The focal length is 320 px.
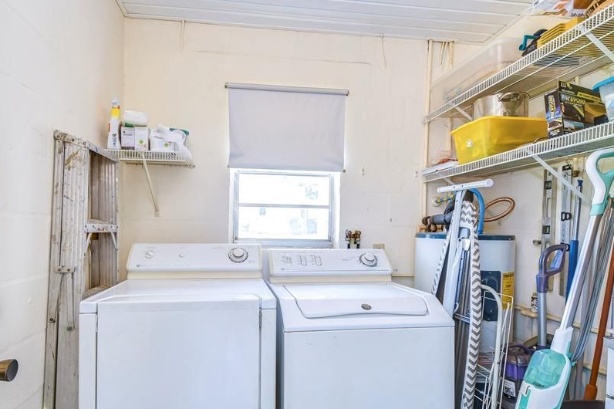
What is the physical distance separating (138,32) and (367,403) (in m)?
2.55

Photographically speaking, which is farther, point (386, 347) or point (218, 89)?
point (218, 89)

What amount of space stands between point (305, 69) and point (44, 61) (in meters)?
1.57

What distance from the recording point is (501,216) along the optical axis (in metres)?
2.14

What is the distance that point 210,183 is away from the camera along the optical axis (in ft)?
7.09

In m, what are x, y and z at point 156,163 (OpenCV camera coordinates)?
(-1.02, -0.27, 2.07)

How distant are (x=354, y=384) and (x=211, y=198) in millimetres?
1448

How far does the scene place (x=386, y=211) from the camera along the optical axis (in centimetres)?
240

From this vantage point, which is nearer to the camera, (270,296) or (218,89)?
(270,296)

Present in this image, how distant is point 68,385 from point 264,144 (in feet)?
5.56

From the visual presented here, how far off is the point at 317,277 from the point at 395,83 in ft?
5.11

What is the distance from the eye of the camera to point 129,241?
2017 mm

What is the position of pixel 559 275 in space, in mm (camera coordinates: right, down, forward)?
(1400, 409, 1880)

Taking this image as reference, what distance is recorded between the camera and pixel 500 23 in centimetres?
235

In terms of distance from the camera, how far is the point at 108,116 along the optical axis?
1837 millimetres

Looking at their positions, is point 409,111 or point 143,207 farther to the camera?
point 409,111

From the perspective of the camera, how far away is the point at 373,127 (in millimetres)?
2428

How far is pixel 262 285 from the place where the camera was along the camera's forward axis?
64.7 inches

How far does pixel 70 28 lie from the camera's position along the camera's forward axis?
4.61ft

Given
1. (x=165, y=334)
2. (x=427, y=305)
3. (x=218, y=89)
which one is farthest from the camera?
(x=218, y=89)

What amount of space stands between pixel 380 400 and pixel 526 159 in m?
1.38

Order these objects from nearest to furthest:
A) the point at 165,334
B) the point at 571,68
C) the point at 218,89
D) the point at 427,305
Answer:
the point at 165,334 → the point at 427,305 → the point at 571,68 → the point at 218,89

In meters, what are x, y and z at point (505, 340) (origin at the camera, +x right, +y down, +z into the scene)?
(0.95, 0.67, 1.58)
